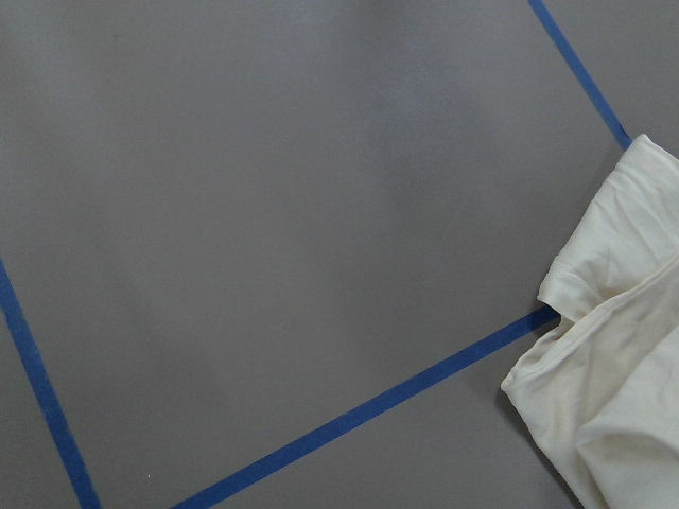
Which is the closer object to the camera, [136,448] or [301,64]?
[136,448]

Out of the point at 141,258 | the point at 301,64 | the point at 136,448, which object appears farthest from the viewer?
the point at 301,64

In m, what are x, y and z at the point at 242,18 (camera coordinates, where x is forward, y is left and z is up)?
(0.333, 0.066, 0.161)

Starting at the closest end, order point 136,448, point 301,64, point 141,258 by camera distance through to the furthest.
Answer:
point 136,448, point 141,258, point 301,64

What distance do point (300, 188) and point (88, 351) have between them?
0.157 m

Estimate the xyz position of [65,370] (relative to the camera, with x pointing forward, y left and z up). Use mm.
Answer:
(279, 155, -64)

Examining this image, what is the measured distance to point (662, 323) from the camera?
30.6cm

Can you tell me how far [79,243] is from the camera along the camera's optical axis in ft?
0.963

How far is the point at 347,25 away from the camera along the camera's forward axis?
0.339 m

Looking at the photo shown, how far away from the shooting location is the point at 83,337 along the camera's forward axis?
283mm

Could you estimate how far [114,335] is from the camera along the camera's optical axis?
28.5 cm

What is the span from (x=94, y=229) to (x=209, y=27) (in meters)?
0.153

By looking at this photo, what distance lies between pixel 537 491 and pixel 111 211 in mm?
303

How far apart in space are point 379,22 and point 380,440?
0.275 metres

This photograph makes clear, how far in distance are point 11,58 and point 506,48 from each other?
1.080 feet

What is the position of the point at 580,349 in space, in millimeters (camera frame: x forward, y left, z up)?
(296, -144, -55)

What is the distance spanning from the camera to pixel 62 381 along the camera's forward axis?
278 mm

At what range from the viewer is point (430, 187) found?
0.320m

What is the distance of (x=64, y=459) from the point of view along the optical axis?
270 millimetres

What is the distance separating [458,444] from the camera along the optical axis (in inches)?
11.41

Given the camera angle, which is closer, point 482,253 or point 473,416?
point 473,416

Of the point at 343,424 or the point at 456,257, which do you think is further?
the point at 456,257

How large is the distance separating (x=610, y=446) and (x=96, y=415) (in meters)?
0.297
